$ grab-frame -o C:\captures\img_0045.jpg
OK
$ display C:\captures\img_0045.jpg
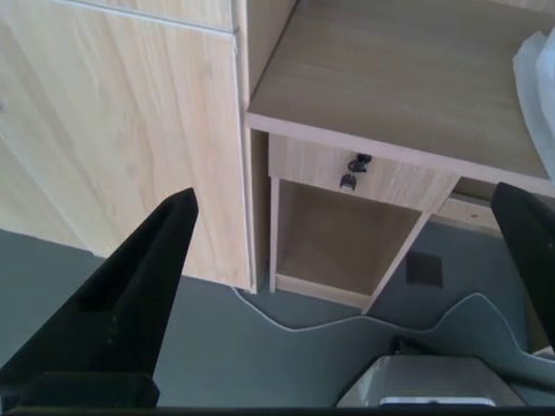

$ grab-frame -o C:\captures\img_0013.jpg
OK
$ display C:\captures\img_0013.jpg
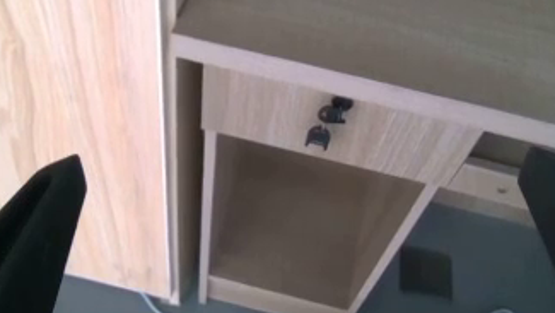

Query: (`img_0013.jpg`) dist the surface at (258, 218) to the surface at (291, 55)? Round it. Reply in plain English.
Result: They're about 61 centimetres apart.
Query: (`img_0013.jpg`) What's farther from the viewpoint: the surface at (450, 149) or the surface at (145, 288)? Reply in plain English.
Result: The surface at (145, 288) is the more distant one.
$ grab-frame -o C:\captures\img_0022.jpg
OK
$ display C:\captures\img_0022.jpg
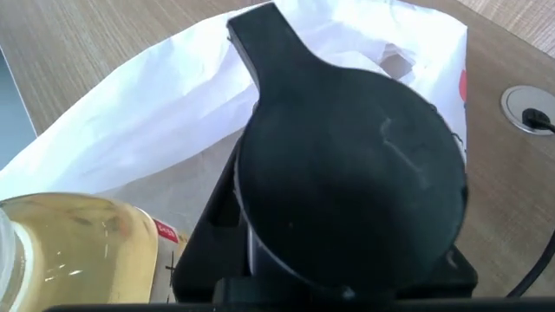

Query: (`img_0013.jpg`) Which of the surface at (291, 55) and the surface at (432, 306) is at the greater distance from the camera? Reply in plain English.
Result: I think the surface at (432, 306).
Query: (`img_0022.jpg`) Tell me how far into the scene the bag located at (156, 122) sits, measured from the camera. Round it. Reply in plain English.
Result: It's roughly 24 centimetres from the lens.
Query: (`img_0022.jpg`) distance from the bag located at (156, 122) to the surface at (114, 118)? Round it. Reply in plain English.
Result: About 3 centimetres apart.
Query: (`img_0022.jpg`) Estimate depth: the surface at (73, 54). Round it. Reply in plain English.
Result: Depth: 32 centimetres.
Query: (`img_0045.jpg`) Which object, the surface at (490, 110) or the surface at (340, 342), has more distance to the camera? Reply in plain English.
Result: The surface at (340, 342) lies farther out.
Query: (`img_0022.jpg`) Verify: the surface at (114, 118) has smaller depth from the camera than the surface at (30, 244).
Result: No
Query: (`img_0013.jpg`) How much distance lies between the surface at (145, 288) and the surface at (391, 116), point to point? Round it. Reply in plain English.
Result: Looks like 64 centimetres.
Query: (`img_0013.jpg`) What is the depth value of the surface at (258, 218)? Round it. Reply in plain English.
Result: It's about 110 centimetres away.
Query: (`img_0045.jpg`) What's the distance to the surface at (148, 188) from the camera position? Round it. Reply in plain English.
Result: 75 centimetres or so.
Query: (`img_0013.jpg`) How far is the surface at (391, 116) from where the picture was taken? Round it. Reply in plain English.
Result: 56 centimetres, roughly.
